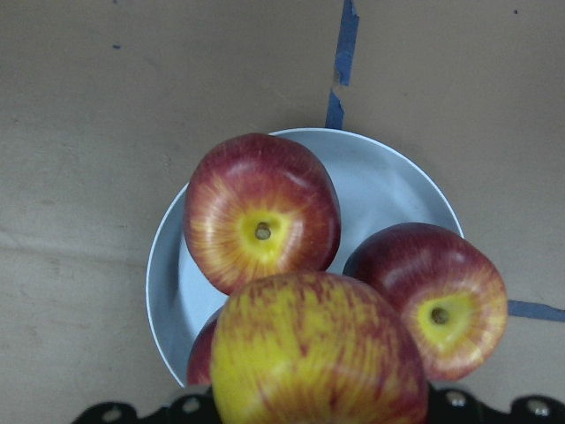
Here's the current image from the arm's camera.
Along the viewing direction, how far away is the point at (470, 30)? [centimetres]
23.3cm.
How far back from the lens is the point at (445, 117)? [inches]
That's 9.4in.
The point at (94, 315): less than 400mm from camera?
Yes
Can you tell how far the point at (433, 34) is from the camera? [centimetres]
Roughly 23.2cm from the viewpoint.
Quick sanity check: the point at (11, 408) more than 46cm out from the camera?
No
